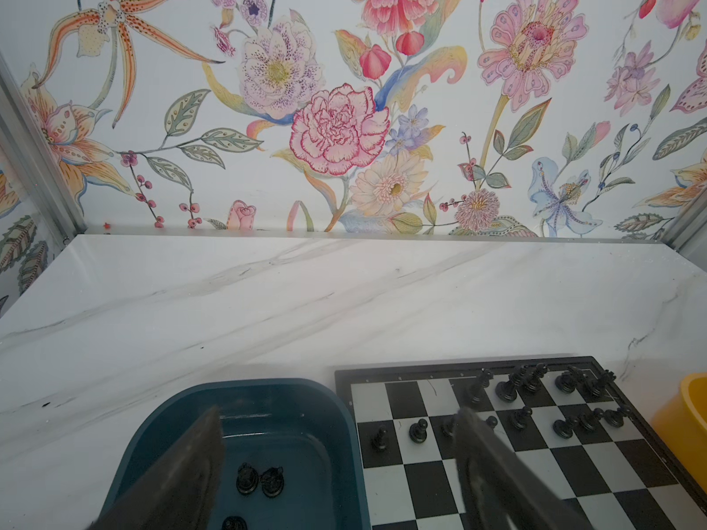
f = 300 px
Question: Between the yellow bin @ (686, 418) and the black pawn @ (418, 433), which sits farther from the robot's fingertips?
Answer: the yellow bin

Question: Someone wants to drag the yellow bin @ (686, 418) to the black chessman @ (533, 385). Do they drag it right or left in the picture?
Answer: left

